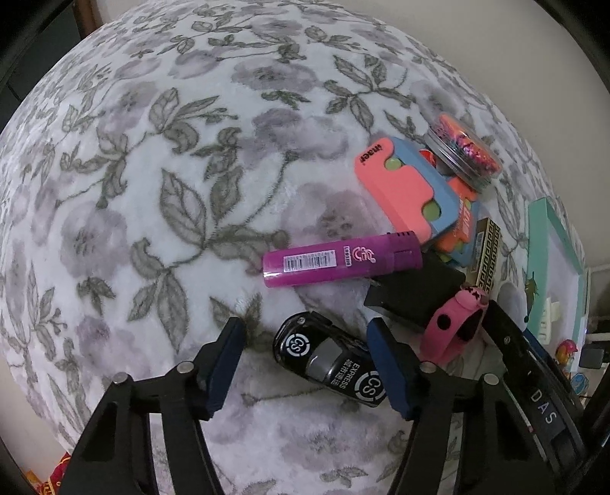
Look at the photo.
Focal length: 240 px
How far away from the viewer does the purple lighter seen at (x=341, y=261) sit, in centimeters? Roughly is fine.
11 cm

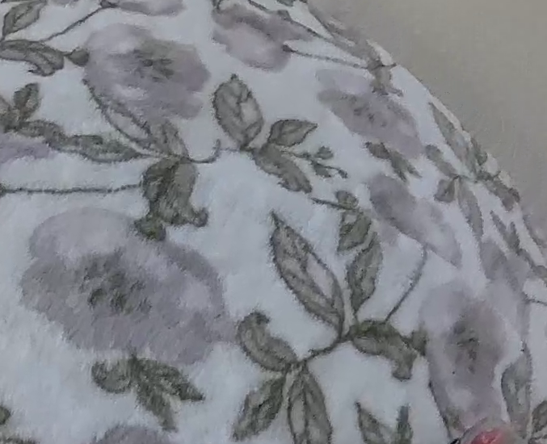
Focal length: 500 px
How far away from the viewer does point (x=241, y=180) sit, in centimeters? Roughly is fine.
21 cm

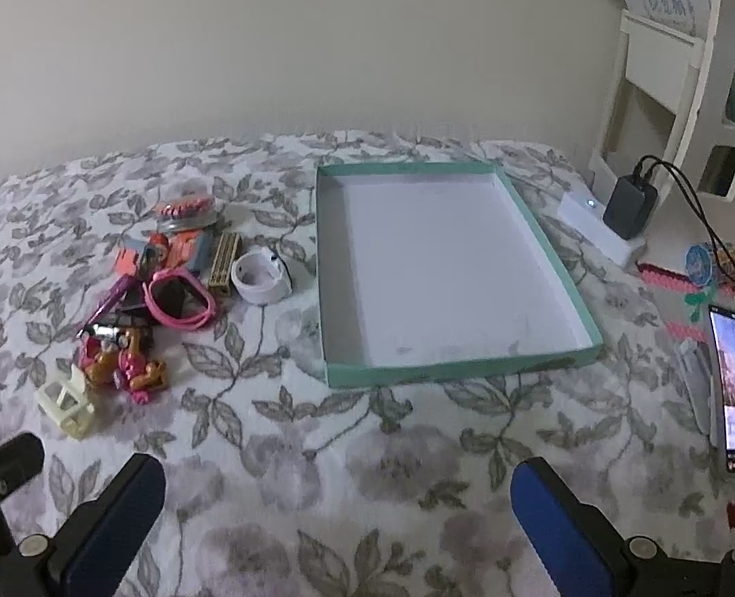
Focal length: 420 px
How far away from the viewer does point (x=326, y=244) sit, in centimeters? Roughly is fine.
42 cm

